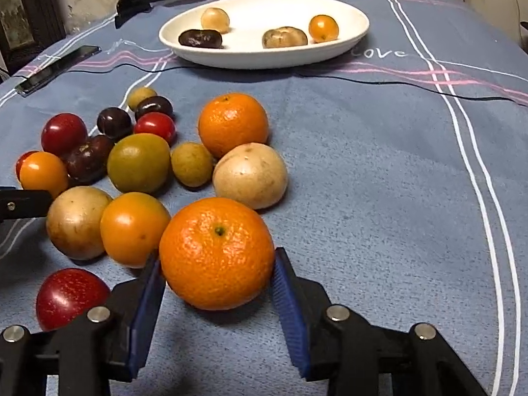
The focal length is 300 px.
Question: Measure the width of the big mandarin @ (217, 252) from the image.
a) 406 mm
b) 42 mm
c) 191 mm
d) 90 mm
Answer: b)

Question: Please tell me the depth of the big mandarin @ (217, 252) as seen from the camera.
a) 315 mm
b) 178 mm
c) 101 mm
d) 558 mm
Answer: c)

